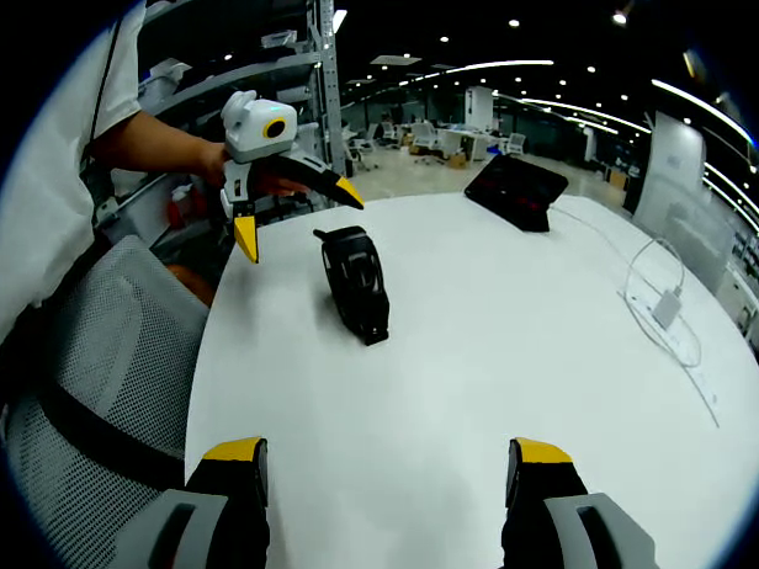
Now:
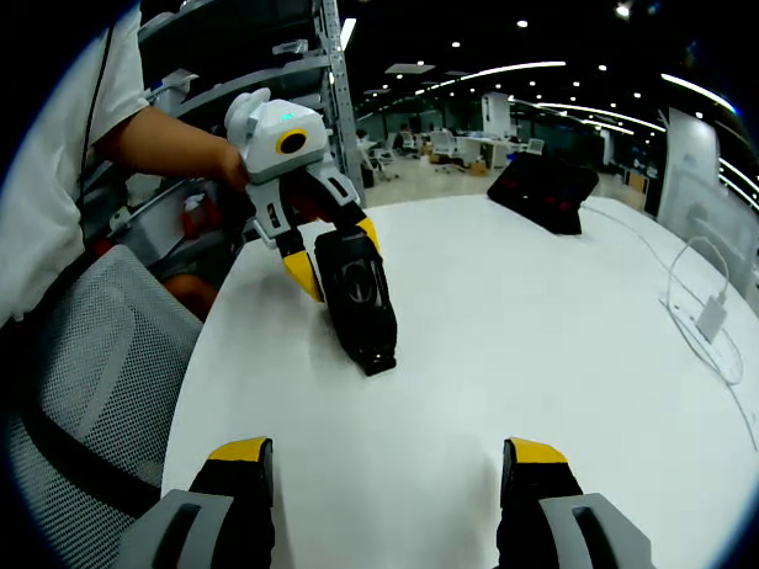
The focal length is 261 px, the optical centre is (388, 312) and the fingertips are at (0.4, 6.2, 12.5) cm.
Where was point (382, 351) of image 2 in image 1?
[377, 325]
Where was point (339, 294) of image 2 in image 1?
[345, 281]
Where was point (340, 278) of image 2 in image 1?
[348, 268]
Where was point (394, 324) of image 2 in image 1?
[387, 304]
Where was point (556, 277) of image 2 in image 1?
[523, 270]
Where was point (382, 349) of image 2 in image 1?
[378, 324]
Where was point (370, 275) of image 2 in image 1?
[371, 266]
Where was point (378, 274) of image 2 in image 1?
[376, 265]
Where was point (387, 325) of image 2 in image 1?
[382, 306]
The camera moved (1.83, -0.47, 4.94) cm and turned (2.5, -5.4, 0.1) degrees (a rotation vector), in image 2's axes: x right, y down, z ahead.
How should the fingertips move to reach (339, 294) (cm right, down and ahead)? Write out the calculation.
In image 1: (345, 281)
Lens distortion: small
With the camera's turn undone = (345, 281) rotated by (-2.5, 5.4, -0.1) degrees = (370, 293)
Disparity in x = 370 - 339 = 31 px
Pixels from centre = 370 - 388 = -18 px
Depth = (focal length × move right - pixels from centre × move ahead) / disparity = (261 × 1.83 - (-18) × 4.94) / 31 = (477.63 - (-88.92)) / 31 = 566.55 / 31 = 18.3 cm
Right of the camera = (x - centre x) × depth / focal length = (339 - 388) × 18.3 / 261 = -3.4 cm
Down from the camera = (y - centre y) × depth / focal length = (294 - 312) × 18.3 / 261 = -1.3 cm
From the fingertips = (right, down, depth) - fingertips = (-3.4, -1.3, 18.3) - (0.4, 6.2, 12.5) = (-3.8, -7.5, 5.8) cm
If I closed now, would that point be between the fingertips? no
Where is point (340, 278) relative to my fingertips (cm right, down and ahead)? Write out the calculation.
In image 1: (348, 268)
Lens distortion: small
With the camera's turn undone = (348, 268) rotated by (-2.5, 5.4, -0.1) degrees = (373, 280)
Disparity in x = 373 - 340 = 33 px
Pixels from centre = 373 - 388 = -15 px
Depth = (focal length × move right - pixels from centre × move ahead) / disparity = (261 × 1.83 - (-15) × 4.94) / 33 = (477.63 - (-74.1)) / 33 = 551.73 / 33 = 16.7 cm
Right of the camera = (x - centre x) × depth / focal length = (340 - 388) × 16.7 / 261 = -3.1 cm
Down from the camera = (y - centre y) × depth / focal length = (278 - 312) × 16.7 / 261 = -2.2 cm
From the fingertips = (right, down, depth) - fingertips = (-3.1, -2.2, 16.7) - (0.4, 6.2, 12.5) = (-3.5, -8.4, 4.2) cm
If I closed now, would that point be between the fingertips? no
